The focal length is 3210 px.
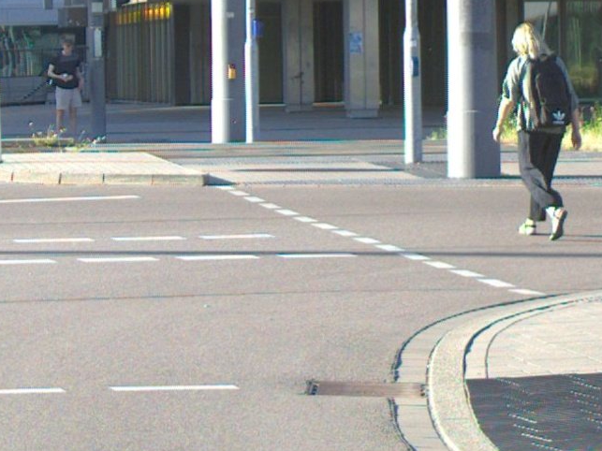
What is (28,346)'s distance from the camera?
15367mm

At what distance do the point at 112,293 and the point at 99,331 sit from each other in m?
2.52

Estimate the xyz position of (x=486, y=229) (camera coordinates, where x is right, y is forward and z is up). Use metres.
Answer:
(1.37, 23.86, -0.03)

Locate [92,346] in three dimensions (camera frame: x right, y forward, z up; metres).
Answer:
(-1.00, 15.38, -0.58)

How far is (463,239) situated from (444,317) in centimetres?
608

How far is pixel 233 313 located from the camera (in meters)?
17.3

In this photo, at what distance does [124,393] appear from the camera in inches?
534

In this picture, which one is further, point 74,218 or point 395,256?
point 74,218

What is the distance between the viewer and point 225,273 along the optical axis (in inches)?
784

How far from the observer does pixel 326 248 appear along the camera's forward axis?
2217 centimetres

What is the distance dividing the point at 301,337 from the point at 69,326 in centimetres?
128

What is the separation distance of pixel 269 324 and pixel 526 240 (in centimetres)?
659

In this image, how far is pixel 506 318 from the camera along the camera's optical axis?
17.2 metres

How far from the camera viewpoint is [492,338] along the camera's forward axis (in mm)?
15853

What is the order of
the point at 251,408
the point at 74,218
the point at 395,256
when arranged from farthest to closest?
the point at 74,218 → the point at 395,256 → the point at 251,408

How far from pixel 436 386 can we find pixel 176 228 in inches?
402

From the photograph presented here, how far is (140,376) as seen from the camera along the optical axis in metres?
14.1

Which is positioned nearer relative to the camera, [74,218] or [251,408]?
[251,408]

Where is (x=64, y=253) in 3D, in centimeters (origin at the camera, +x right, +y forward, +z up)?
(-161, 2174, -19)

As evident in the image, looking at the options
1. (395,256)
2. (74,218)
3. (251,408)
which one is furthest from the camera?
(74,218)

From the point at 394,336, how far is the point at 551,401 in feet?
9.71

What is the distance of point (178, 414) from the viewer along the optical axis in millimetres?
12803
